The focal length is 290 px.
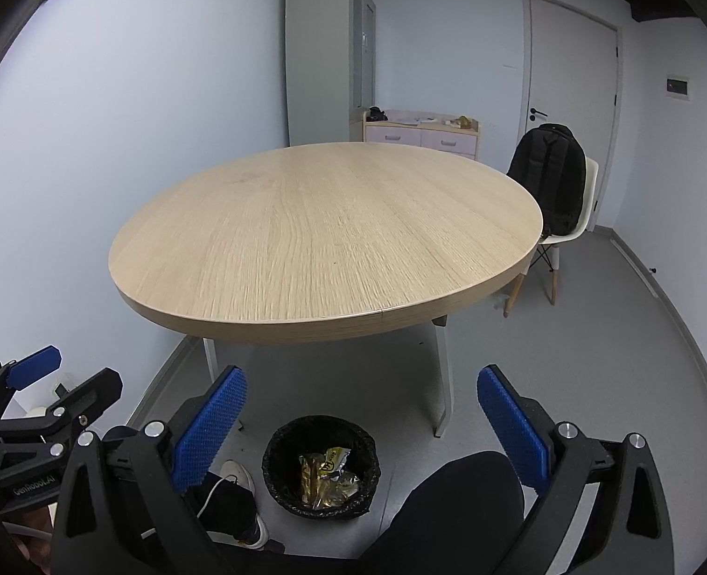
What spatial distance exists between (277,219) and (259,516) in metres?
0.784

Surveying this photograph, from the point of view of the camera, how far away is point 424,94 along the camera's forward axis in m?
1.848

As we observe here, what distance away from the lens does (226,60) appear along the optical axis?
2.921 ft

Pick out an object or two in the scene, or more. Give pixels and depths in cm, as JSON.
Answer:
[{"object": "door", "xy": [572, 108], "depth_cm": 149.6}, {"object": "black backpack", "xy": [549, 178], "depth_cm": 86.3}, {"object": "white chair", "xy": [562, 238], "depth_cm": 93.8}, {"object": "pink dresser", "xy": [422, 131], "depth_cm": 166.1}]

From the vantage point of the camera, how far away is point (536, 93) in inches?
61.11

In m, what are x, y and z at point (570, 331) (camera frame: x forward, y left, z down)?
(1.103, -1.058, 0.215)

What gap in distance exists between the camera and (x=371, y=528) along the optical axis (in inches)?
22.82

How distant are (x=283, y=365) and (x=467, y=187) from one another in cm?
90.0

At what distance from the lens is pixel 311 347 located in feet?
3.706

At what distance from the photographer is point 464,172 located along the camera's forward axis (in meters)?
0.548

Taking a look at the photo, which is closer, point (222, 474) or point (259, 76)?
point (222, 474)

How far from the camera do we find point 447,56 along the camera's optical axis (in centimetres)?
160.8

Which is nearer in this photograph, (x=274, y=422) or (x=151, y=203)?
(x=151, y=203)

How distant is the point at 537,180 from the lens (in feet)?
2.983

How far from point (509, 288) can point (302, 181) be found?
51.34 inches

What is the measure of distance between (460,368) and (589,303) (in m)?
1.006

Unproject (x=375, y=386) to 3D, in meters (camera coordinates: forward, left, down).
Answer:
(0.974, -0.078, 0.348)

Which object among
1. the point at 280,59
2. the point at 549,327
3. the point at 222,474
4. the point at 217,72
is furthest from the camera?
the point at 280,59
